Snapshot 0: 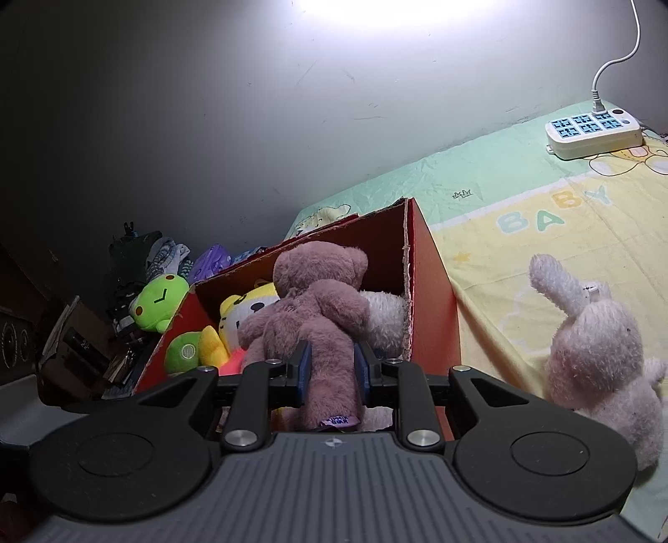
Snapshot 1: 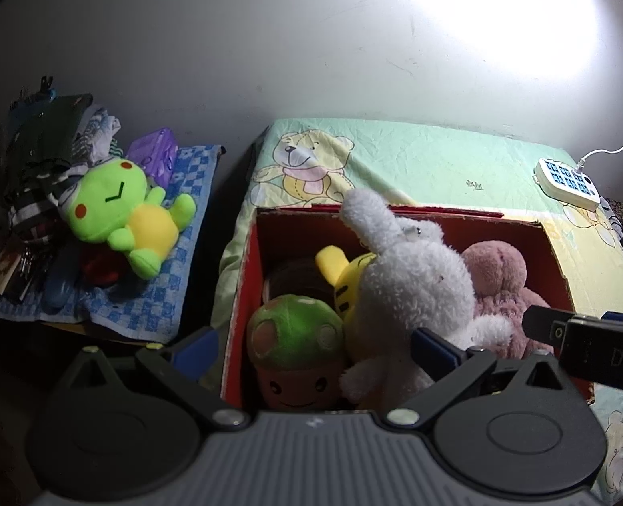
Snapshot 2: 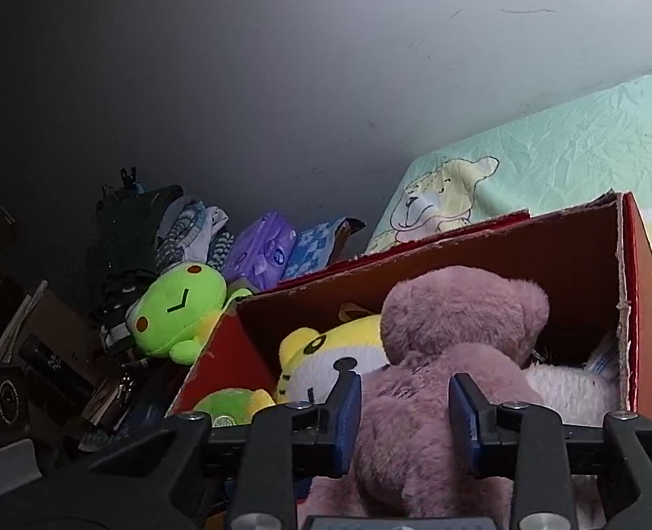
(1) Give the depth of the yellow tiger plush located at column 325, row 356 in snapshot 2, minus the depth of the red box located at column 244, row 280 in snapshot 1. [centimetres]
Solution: 4.7 cm.
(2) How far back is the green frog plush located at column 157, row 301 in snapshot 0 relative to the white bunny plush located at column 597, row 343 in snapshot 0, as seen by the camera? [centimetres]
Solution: 39.1 cm.
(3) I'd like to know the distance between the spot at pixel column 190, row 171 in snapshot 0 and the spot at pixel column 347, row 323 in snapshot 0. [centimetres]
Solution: 73.0 cm.
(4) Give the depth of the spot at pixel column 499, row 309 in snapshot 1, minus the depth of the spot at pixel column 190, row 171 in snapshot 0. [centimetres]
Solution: -54.2 cm.
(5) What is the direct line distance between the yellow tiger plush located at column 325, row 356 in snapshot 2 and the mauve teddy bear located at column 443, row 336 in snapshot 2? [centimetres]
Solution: 10.1 cm.
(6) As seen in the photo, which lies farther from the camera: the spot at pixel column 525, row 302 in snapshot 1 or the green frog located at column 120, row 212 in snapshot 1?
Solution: The green frog located at column 120, row 212 in snapshot 1.
